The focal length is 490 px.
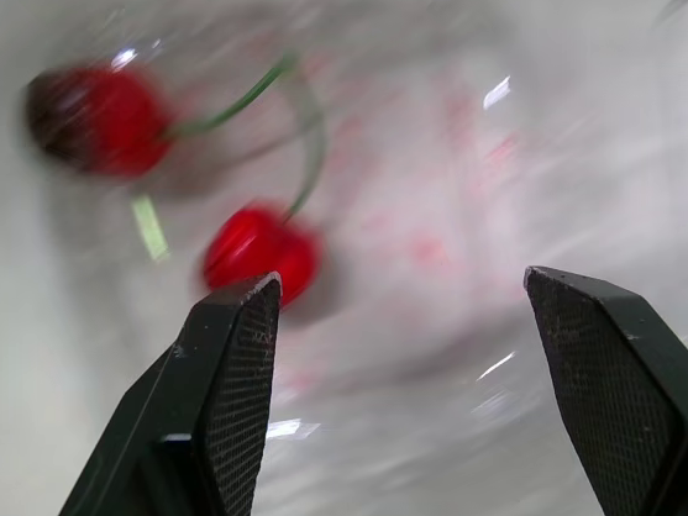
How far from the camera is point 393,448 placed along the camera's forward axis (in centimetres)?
14.5

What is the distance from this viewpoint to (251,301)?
8.4cm

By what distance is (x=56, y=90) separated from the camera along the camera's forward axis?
4.57 inches

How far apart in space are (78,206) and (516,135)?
0.12 m

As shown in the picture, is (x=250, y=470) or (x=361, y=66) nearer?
(x=250, y=470)

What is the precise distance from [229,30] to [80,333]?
9.7 cm

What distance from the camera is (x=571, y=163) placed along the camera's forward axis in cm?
13.1

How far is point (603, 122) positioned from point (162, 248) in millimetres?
128

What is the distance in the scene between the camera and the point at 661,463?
0.196 feet

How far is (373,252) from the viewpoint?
0.462ft

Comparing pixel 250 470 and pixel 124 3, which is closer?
pixel 250 470

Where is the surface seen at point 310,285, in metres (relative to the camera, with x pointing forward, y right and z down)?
(0.142, -0.010, 0.008)

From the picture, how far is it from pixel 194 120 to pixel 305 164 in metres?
0.03

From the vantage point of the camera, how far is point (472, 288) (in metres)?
0.14

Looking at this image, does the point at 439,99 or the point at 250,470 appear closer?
the point at 250,470

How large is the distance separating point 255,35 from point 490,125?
0.07m

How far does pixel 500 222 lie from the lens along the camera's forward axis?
0.452 feet

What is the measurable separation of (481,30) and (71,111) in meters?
0.11

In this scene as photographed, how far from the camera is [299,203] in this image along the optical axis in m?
0.14

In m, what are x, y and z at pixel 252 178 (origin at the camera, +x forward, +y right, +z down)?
(0.137, -0.026, -0.023)

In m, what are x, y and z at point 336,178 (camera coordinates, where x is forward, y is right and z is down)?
(0.137, -0.002, -0.023)
